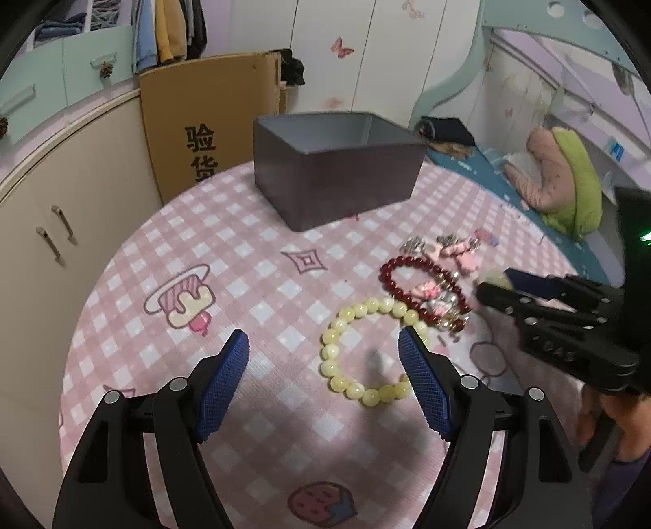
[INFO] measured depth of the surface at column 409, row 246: 198 mm
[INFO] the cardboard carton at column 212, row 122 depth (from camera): 640 mm
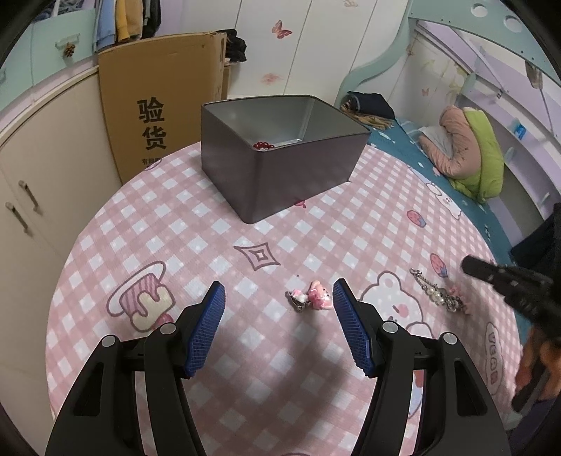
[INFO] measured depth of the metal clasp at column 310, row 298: 140 mm
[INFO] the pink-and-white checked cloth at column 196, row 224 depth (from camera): 165 mm
